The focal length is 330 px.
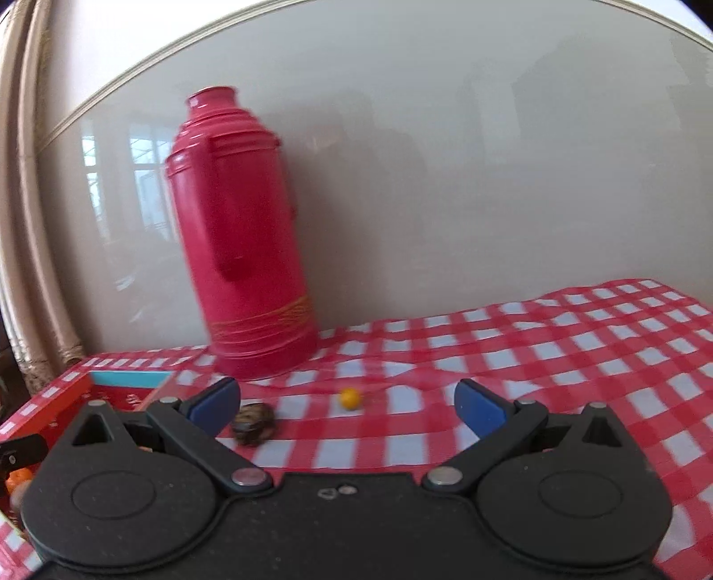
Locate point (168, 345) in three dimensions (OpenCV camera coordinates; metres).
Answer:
(-0.355, 0.084, 0.585)

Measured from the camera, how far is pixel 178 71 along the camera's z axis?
1.371 feet

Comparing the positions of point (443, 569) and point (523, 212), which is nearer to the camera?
point (443, 569)

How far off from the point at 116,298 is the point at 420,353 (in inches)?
23.89

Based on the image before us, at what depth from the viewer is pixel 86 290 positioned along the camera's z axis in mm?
583

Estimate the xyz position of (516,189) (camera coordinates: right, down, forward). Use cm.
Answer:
(24.6, -16.6, 42.0)

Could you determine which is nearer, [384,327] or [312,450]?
[312,450]

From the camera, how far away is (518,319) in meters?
0.392

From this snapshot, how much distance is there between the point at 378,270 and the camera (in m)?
0.486

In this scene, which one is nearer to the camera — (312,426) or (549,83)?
(312,426)

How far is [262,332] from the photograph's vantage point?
1.231ft

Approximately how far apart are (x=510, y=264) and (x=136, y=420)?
0.493 m

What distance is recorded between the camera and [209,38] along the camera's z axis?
394 millimetres

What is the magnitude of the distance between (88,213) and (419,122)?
0.664m

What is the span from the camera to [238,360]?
37.9 centimetres

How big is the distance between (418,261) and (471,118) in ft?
0.750

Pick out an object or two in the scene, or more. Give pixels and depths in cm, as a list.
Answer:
- tall red thermos (243, 237): 33.9 cm
- dark wrinkled fruit (253, 423): 26.6 cm
- tiny yellow-orange fruit (349, 398): 29.3 cm
- red-and-white checked tablecloth (557, 348): 30.8 cm

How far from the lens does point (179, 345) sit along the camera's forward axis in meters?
0.580
